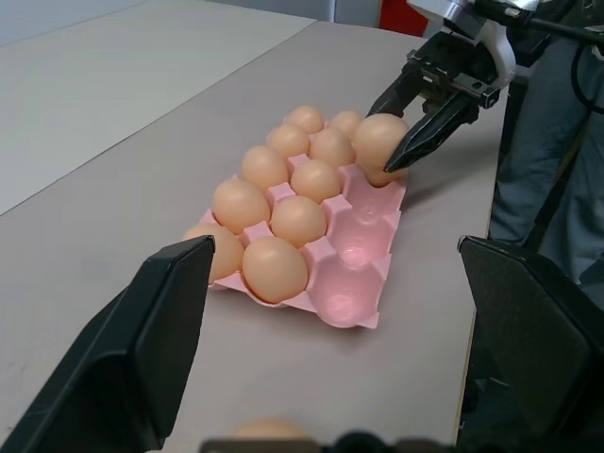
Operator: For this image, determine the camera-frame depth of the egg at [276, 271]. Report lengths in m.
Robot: About 0.220 meters.
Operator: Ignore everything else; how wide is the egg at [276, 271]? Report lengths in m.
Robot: About 0.037 meters.
